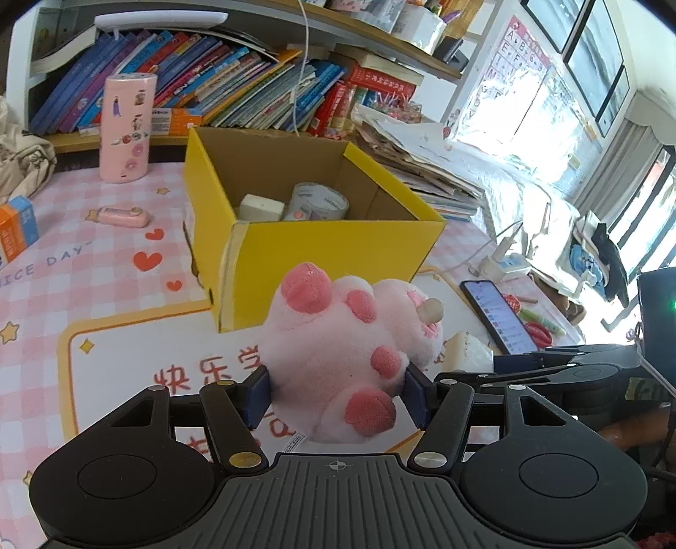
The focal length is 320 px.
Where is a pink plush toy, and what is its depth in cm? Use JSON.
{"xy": [347, 350], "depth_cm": 12.1}
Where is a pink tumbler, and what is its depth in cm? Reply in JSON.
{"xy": [126, 126], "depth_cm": 32.2}
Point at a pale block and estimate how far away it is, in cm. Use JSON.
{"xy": [262, 207], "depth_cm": 36.9}
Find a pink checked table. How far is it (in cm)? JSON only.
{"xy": [85, 236], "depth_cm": 28.4}
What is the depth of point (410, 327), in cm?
14.0
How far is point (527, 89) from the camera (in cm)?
113.8
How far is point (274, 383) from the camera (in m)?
0.12
